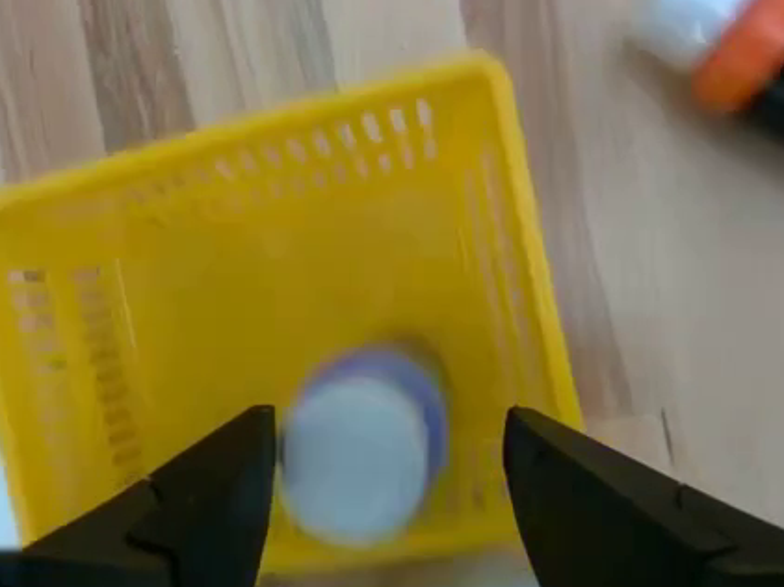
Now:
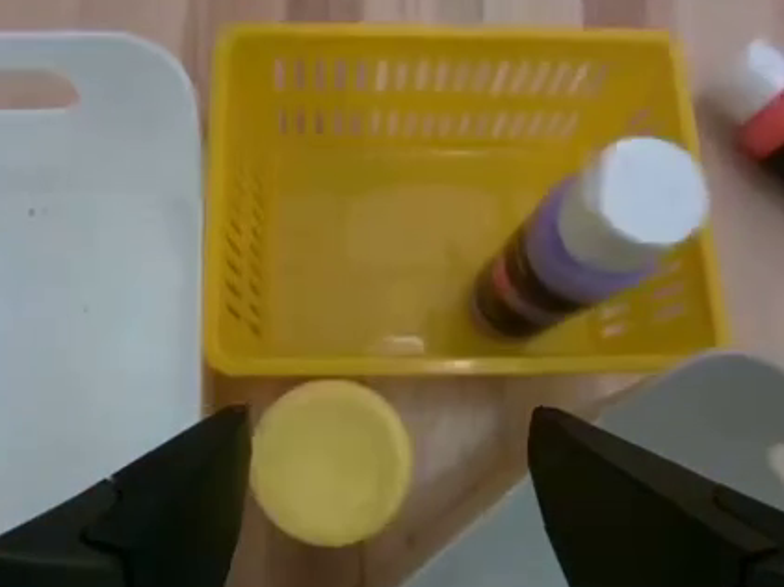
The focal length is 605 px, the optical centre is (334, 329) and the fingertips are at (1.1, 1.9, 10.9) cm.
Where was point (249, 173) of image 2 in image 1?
[66, 320]
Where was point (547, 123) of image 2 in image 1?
[414, 154]
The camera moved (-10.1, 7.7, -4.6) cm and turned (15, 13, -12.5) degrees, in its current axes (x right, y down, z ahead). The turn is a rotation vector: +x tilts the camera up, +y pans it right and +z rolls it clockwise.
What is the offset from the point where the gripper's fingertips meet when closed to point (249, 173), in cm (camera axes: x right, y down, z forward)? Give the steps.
In image 1: (66, 320)
Lens distortion: small
Without the rotation = (66, 320) rotated by (-15, -13, 12.5) degrees = (-136, 406)
Shift in x = -136 - 249 = -385 px
Pixels from centre = -136 - 334 = -470 px
Depth = (focal length * move right - pixels from centre * move ahead) / shift = (605 * (-10.1) - (-470) * (-4.6)) / (-385) = (-6110.5 - 2162) / (-385) = -8272.5 / (-385) = 21.5 cm
Right of the camera = (x - centre x) * depth / focal length = (249 - 334) * 21.5 / 605 = -3.0 cm
Down from the camera = (y - centre y) * depth / focal length = (173 - 329) * 21.5 / 605 = -5.5 cm
From the fingertips = (right, down, depth) - fingertips = (-3.0, -5.5, 21.5) - (1.1, 1.9, 10.9) = (-4.1, -7.4, 10.6) cm
Between the fingers? no
